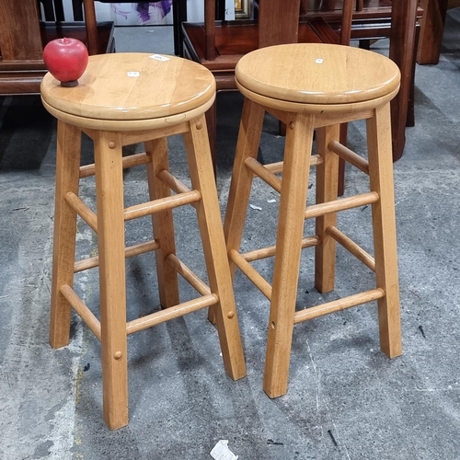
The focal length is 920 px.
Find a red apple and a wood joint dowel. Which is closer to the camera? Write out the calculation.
Red apple: pixel (65, 60), depth: about 158.8 cm
Wood joint dowel: pixel (338, 304), depth: about 185.0 cm
Comparison: 158.8 < 185.0
Closer: red apple
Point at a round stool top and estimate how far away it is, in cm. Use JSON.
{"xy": [132, 87], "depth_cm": 164.1}
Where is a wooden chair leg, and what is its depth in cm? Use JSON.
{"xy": [111, 275], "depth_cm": 168.0}
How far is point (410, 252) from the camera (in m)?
2.337
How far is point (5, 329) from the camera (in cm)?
204.3
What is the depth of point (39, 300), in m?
2.140
